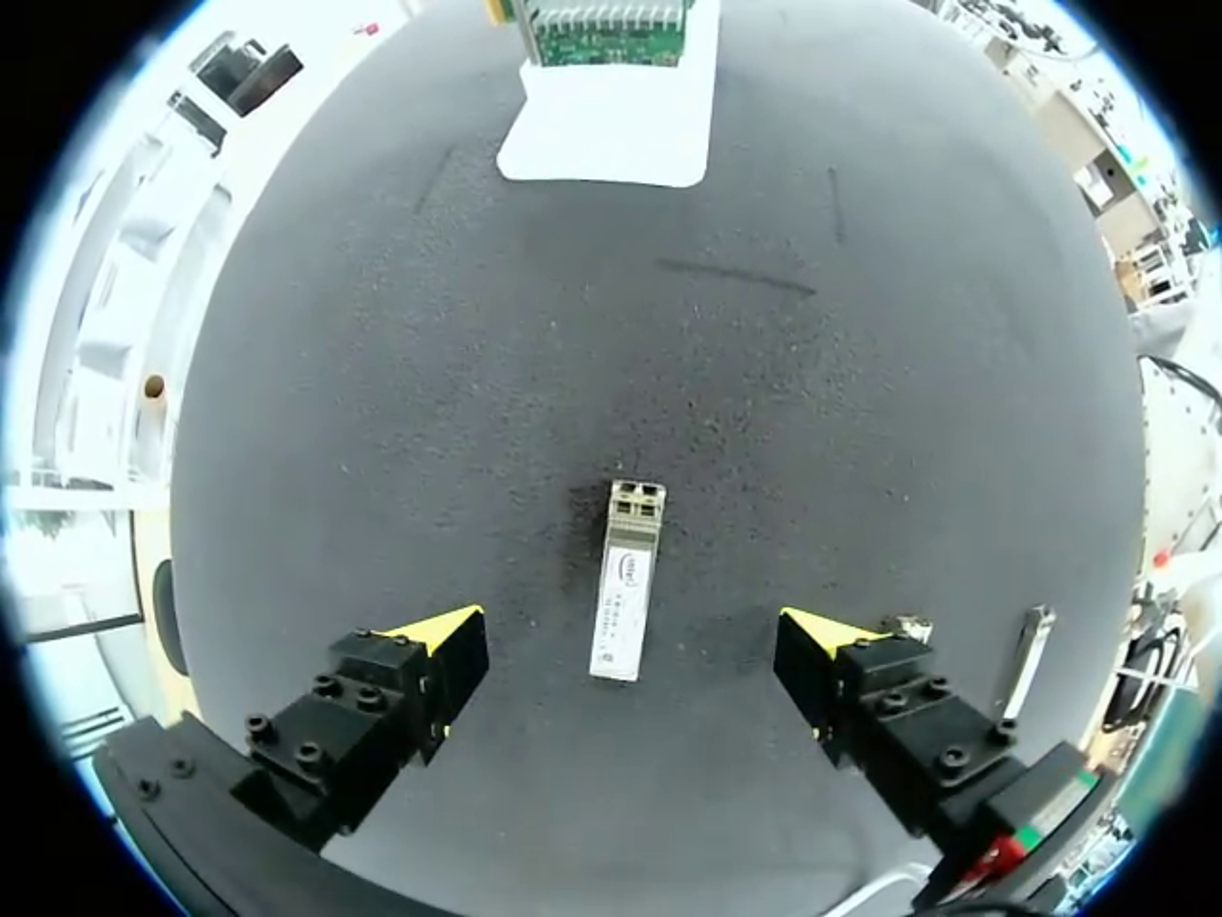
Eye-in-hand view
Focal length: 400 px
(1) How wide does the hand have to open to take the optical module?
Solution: 14 millimeters
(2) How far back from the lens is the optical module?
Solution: 106 millimeters
